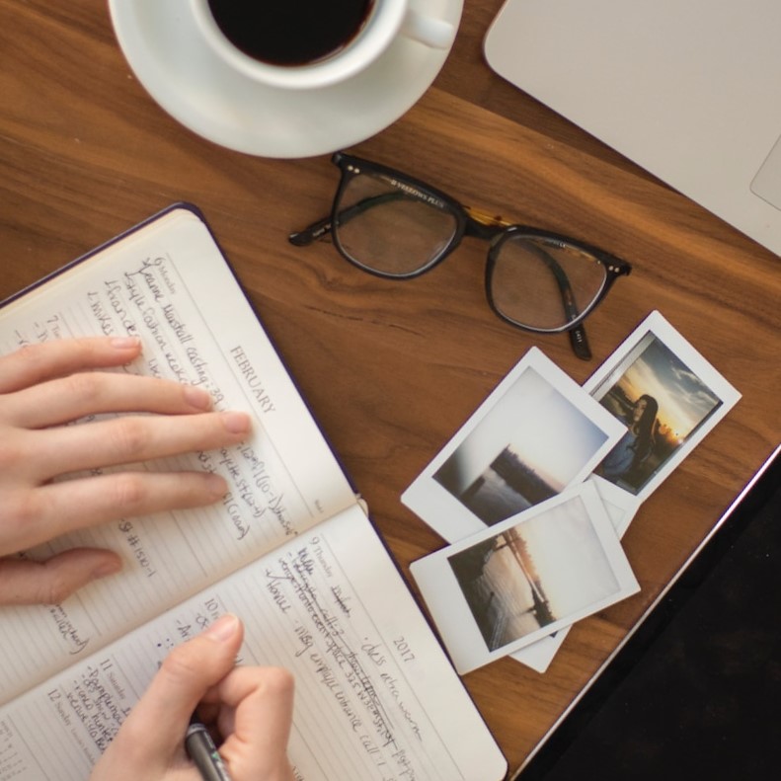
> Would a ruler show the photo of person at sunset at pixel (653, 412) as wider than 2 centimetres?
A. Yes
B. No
A. Yes
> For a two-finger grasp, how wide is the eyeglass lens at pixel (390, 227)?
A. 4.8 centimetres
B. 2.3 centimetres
A. 4.8 centimetres
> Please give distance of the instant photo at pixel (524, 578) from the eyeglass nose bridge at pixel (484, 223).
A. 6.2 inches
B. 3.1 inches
A. 6.2 inches
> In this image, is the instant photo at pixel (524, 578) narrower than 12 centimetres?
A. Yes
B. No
A. Yes
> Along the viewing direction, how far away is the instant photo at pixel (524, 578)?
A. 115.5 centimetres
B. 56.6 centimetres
B. 56.6 centimetres
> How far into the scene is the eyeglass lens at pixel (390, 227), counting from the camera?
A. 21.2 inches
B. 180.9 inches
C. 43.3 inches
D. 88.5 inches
A. 21.2 inches
